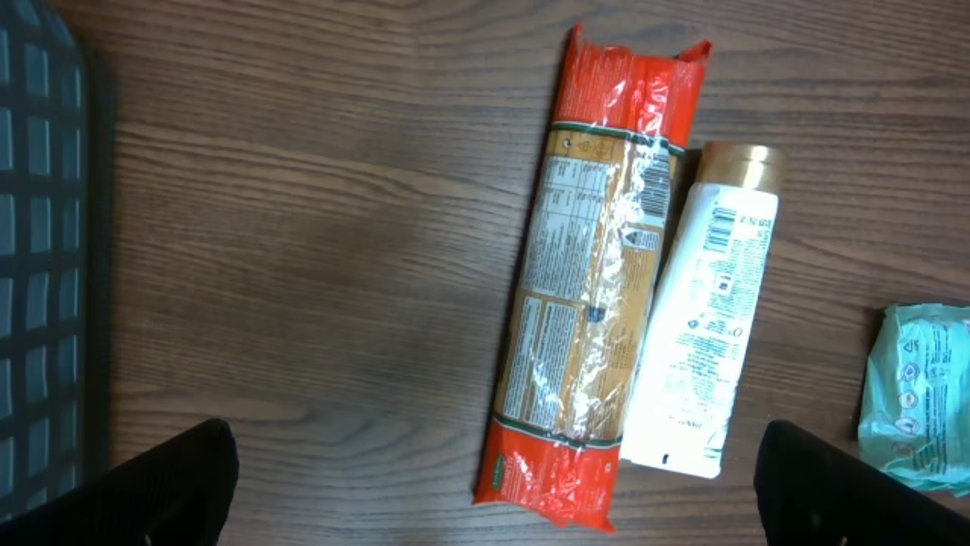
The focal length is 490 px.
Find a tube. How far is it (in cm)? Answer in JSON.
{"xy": [705, 301], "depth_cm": 29.6}
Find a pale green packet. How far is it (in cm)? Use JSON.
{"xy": [914, 425], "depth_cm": 32.0}
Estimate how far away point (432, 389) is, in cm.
32.6
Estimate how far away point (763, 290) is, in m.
0.331
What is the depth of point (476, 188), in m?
0.315
